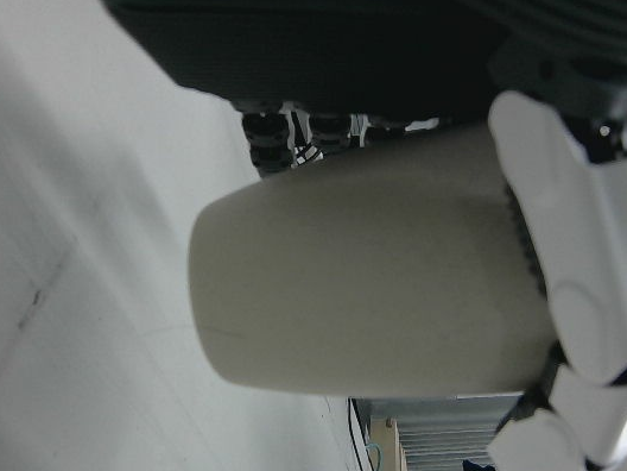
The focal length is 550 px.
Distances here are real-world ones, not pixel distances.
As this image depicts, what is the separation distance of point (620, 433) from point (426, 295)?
3.9cm

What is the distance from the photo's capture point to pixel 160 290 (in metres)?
0.328

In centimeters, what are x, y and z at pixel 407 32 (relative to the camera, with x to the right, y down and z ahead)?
(1.3, -2.9, 7.8)

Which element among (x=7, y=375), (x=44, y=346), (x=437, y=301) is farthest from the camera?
(x=44, y=346)

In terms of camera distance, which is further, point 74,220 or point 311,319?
point 74,220

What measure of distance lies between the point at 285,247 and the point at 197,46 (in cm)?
4.8

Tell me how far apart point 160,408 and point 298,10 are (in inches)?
11.15

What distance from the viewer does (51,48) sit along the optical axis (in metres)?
0.251

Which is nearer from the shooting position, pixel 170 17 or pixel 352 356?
pixel 170 17

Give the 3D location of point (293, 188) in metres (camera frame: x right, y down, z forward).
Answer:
(-0.004, -0.011, 0.126)

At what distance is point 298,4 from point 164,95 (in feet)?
0.999

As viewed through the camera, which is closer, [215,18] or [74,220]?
[215,18]

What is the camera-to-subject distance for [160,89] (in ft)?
1.169

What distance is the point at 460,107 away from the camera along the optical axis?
3.66 inches

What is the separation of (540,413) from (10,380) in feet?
0.629

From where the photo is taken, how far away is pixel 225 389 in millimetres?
407

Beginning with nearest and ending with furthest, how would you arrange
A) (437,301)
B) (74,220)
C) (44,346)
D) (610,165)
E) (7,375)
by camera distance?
(610,165), (437,301), (7,375), (44,346), (74,220)

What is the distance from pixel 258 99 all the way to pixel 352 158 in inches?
1.24

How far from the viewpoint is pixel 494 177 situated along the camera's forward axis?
103mm

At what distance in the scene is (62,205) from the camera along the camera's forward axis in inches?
9.74

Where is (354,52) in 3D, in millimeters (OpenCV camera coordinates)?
(6, -27, 83)

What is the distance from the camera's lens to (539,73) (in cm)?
7.0

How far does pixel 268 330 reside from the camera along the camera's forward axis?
0.124 m
